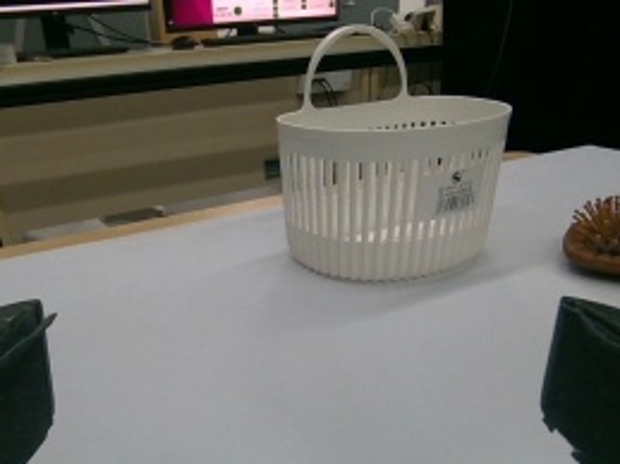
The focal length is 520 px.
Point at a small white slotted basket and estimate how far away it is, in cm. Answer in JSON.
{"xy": [393, 161], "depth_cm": 30.3}
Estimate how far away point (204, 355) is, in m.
0.284
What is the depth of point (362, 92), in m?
1.632
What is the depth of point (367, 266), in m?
0.341
